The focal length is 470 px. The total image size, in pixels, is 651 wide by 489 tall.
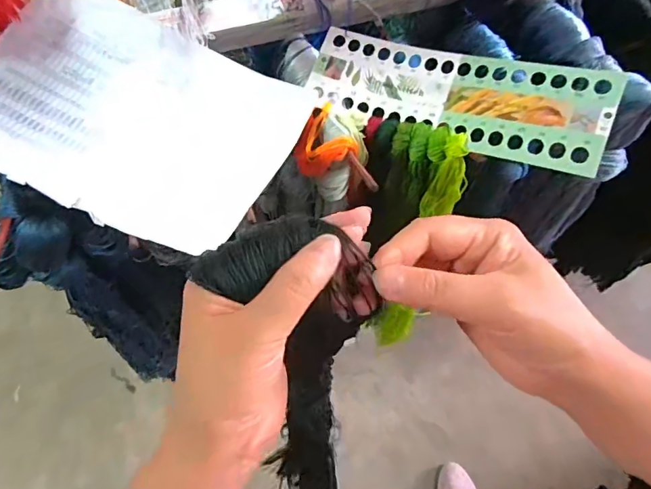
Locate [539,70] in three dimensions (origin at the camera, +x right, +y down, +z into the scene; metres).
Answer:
(0.184, -0.152, 0.403)

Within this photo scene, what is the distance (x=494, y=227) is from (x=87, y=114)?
36.3 centimetres

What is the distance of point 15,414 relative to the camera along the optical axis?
1.344 m

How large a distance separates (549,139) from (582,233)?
2.013ft

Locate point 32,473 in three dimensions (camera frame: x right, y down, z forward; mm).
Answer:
(-794, 603, 1315)

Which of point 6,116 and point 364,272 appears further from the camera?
point 6,116

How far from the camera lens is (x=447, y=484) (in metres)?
1.285

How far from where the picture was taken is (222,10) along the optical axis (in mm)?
465

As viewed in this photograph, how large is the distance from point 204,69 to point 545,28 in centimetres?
40.0

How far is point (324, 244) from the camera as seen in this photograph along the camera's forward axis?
0.248 meters

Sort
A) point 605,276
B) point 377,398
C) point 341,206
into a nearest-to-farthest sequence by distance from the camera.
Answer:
point 341,206 < point 605,276 < point 377,398

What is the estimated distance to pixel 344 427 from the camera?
138.6 cm

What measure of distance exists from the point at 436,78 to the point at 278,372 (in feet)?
1.051

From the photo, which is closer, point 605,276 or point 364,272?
point 364,272

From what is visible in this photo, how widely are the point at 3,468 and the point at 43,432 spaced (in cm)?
11.5

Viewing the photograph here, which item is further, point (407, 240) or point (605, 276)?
point (605, 276)

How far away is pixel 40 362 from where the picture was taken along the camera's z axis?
4.627 feet

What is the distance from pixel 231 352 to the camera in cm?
23.3

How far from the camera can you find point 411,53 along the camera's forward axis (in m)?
0.448

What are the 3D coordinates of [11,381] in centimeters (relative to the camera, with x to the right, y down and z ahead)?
(-91.1, 38.6, 136.8)

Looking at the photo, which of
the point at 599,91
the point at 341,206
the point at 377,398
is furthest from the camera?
the point at 377,398

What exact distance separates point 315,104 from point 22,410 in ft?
4.514

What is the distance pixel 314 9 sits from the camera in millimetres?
472
